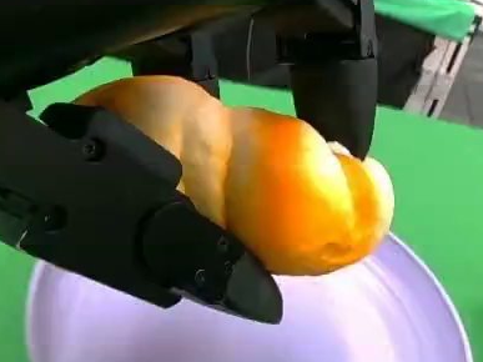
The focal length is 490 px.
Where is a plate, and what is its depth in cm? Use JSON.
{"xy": [367, 348], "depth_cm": 24.0}
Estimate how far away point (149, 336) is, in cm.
21.1
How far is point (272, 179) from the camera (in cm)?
11.1
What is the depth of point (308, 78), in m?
0.150
